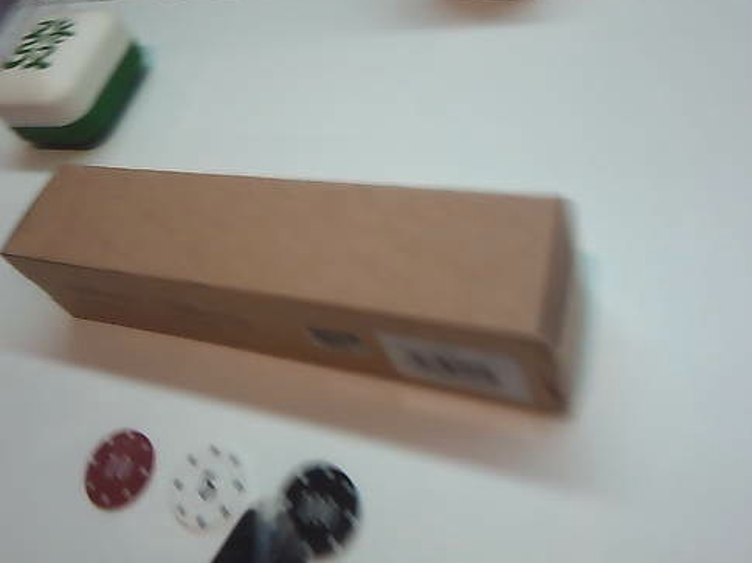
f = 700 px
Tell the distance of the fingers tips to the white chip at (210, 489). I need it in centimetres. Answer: 26.0
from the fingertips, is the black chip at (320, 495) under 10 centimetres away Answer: no
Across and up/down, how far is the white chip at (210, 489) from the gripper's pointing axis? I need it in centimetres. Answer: 5.2 to the left; 19.6 down
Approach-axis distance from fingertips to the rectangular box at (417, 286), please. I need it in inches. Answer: 6.7
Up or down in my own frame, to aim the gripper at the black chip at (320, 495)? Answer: down
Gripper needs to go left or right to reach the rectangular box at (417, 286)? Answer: right
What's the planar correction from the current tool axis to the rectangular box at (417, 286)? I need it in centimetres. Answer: 4.0 to the right; 8.3 down
